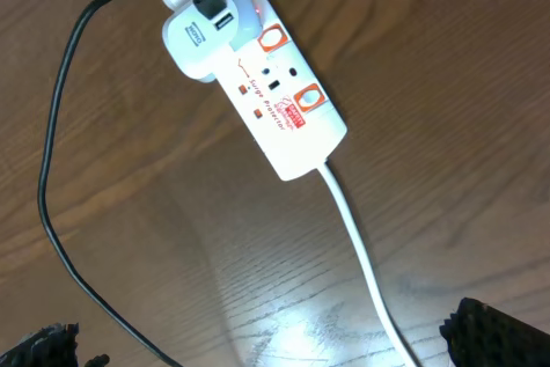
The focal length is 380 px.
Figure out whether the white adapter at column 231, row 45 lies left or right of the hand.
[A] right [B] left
B
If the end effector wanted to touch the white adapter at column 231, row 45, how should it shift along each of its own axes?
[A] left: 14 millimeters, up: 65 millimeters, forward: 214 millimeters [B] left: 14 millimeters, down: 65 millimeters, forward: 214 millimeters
A
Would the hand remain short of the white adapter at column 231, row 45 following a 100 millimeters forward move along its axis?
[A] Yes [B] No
A
